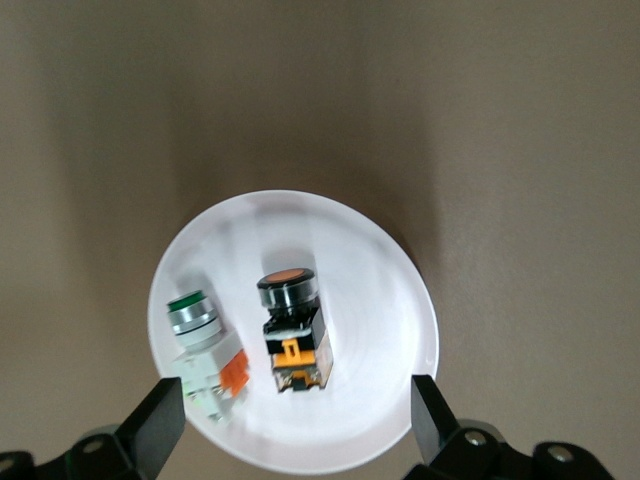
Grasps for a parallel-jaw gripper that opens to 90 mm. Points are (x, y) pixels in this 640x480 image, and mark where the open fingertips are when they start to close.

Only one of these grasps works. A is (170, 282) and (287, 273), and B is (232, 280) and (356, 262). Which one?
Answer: B

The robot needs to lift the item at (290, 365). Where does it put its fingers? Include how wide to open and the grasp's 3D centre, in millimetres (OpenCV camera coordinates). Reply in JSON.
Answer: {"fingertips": [[261, 326], [341, 318]], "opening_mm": 51, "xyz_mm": [-13, 50, 237]}

